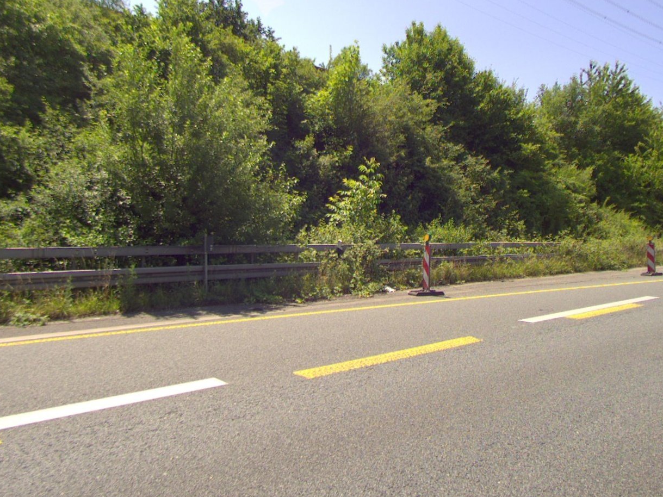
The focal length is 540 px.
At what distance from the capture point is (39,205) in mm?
11480

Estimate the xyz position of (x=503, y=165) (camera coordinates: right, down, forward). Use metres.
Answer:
(8.84, -4.12, 27.75)

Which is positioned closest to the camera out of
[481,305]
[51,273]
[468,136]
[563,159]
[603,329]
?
[603,329]

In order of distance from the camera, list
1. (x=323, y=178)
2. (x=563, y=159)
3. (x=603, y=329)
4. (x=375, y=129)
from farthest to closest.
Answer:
1. (x=563, y=159)
2. (x=375, y=129)
3. (x=323, y=178)
4. (x=603, y=329)

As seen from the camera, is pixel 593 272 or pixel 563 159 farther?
pixel 563 159

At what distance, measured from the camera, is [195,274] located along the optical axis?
11.2 meters

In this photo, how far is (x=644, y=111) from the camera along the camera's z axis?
136 feet

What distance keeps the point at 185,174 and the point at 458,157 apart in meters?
18.8

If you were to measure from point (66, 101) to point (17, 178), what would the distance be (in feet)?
15.5

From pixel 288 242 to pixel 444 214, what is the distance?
10.7 metres

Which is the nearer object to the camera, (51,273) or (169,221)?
(51,273)

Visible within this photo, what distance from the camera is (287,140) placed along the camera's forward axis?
66.6ft

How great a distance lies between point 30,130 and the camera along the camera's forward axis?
41.6 ft

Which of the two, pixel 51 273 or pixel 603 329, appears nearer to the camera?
pixel 603 329

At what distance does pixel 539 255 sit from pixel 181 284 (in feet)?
47.7

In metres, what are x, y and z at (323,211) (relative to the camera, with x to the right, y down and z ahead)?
(-0.28, -1.20, 18.01)

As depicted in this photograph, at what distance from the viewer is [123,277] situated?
1038cm

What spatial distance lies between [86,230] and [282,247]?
14.3 feet

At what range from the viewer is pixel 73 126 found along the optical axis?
44.8 ft

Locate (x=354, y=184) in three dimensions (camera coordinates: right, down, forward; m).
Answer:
(0.71, -1.86, 16.26)

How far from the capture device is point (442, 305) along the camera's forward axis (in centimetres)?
1111

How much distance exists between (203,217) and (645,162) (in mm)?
36973

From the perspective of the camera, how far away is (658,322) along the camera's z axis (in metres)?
9.38
